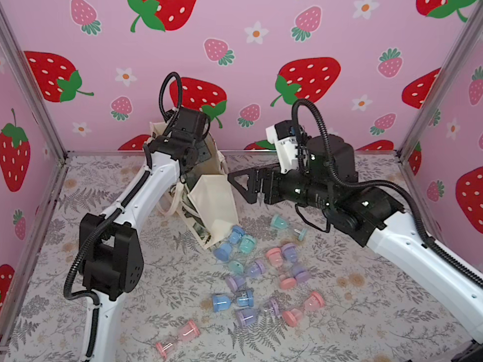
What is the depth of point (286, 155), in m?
0.650
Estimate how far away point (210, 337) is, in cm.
85.4
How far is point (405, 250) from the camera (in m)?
0.489
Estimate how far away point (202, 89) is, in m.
1.089
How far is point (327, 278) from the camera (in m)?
0.949
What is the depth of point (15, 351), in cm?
83.6
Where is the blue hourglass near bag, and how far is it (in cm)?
(236, 233), 101.0 cm
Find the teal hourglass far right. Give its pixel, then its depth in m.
(301, 235), 0.996 m
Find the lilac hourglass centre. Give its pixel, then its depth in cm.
(246, 317), 84.7 cm
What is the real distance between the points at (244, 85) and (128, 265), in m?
0.706
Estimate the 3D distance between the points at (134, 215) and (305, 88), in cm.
72.9
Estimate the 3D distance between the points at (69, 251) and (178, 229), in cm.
30.5
